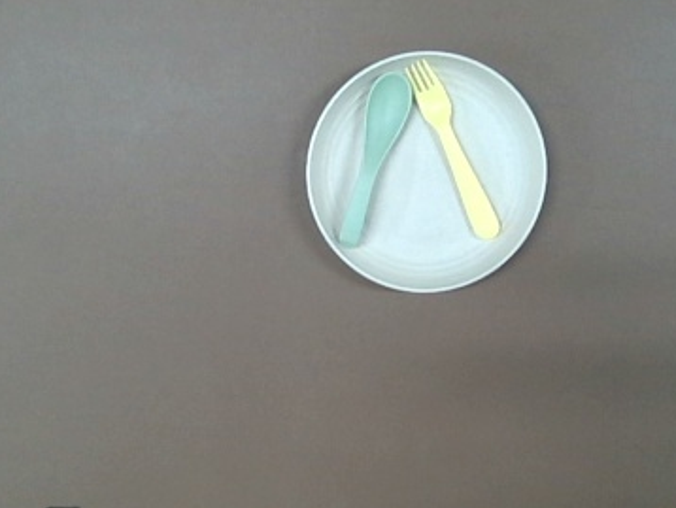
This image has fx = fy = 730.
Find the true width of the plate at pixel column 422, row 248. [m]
0.201 metres
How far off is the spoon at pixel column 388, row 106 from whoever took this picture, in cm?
60.5 centimetres
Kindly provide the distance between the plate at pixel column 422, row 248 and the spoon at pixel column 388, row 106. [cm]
12.4 centimetres
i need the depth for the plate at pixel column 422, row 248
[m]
0.636 metres
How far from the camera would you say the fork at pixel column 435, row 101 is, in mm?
611 millimetres
